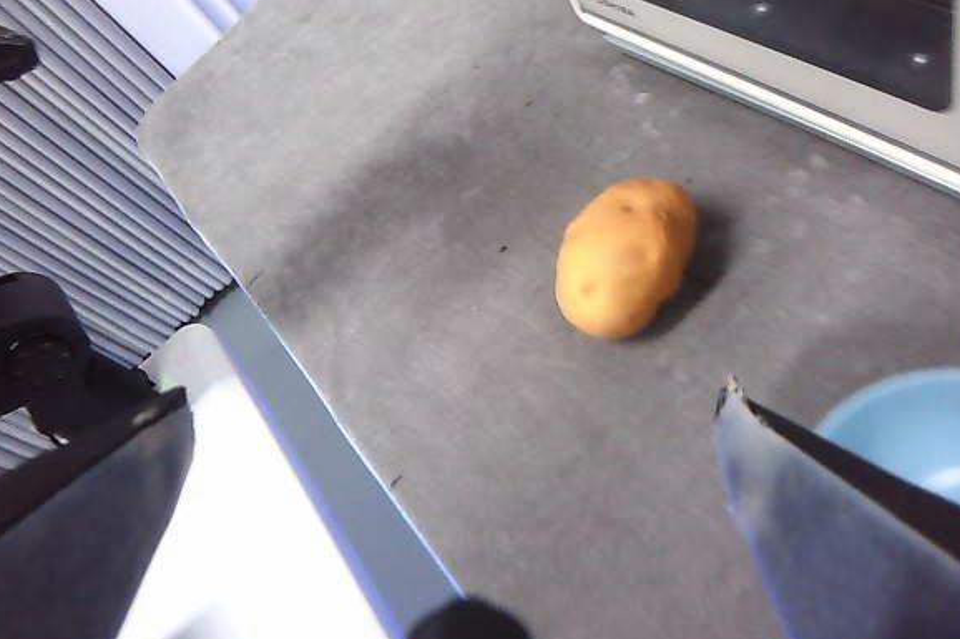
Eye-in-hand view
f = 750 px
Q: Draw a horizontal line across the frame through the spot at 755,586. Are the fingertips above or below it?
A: The fingertips appear above the spot at 755,586 in the frame.
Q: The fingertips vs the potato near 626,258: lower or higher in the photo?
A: In the photo, the fingertips appear lower than the potato near 626,258.
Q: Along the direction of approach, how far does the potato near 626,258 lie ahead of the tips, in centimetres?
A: The potato near 626,258: 24.1cm.
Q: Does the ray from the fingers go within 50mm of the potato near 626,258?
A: no
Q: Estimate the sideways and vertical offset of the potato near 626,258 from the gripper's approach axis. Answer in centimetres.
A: You'd move 8.7cm to the right and 6.3cm down.
